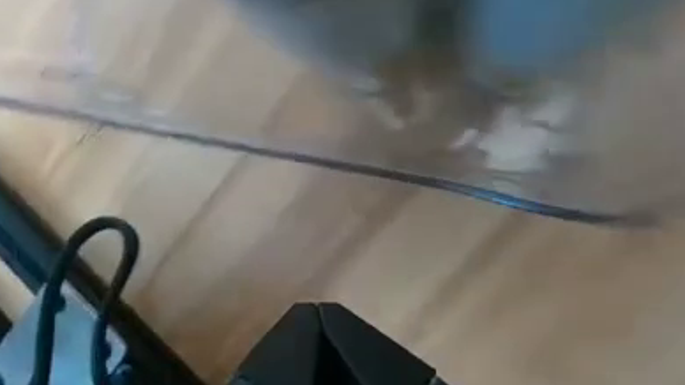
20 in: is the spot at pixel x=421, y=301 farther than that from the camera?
No
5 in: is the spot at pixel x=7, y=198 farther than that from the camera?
Yes
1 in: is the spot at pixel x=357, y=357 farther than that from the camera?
Yes
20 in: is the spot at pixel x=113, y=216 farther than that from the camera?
No
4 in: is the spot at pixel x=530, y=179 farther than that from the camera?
Yes
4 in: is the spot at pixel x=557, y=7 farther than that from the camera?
Yes
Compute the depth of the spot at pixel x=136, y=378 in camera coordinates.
The estimated depth of the spot at pixel x=136, y=378 from the camera is 9.6 in.
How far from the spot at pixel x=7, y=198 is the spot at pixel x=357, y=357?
The spot at pixel x=357, y=357 and the spot at pixel x=7, y=198 sit about 10.3 in from each other.
